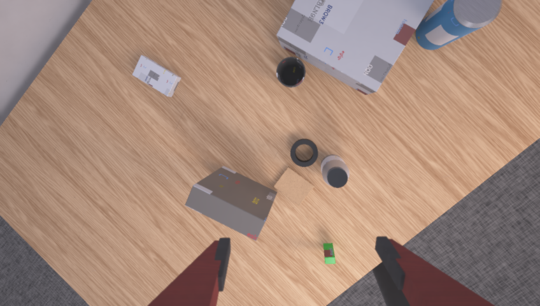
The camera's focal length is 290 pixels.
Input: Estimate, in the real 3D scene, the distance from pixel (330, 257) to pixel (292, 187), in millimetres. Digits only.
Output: 136
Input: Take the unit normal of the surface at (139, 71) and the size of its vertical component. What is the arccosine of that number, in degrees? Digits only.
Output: 0
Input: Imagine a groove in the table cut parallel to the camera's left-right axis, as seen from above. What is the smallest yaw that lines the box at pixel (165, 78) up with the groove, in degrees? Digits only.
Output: 31
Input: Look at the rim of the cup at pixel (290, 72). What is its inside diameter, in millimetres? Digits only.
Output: 43
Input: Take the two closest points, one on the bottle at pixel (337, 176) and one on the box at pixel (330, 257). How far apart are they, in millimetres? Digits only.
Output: 126
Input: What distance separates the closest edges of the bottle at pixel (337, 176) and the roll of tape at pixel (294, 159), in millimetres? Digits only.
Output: 11
